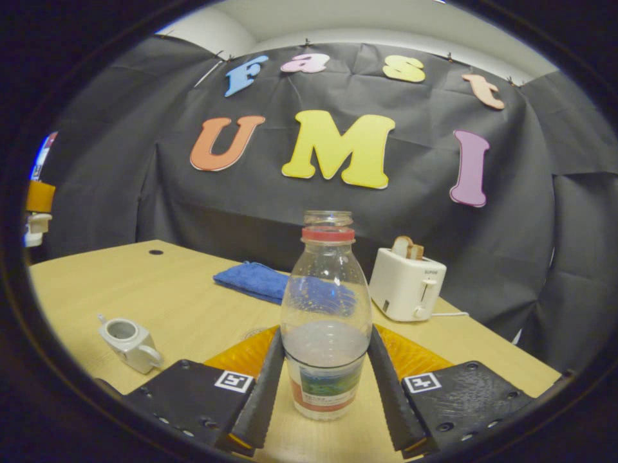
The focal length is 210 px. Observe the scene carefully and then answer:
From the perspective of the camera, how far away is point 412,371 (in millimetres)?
67

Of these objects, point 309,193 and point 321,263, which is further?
point 309,193

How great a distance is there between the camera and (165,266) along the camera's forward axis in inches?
20.39

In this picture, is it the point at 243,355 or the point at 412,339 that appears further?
the point at 412,339

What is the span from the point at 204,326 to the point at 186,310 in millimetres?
70

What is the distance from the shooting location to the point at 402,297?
400 mm

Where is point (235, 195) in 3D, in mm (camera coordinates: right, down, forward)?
(-285, -155, 747)

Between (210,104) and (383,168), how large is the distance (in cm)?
104.9

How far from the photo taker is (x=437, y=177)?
553 millimetres

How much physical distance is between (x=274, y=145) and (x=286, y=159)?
0.102 meters

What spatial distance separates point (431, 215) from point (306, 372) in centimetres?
63.2

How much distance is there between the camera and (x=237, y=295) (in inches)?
17.58

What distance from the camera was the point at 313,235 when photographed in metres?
0.111

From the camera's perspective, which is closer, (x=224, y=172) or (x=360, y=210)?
(x=360, y=210)

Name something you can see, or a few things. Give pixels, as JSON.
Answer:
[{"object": "clear water bottle", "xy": [325, 321]}, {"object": "small white teapot", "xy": [126, 344]}]

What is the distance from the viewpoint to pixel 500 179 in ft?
1.545

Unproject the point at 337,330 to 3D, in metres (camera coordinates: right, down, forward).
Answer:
(0.014, 0.061, 0.100)

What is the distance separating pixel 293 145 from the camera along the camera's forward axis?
70.1 centimetres
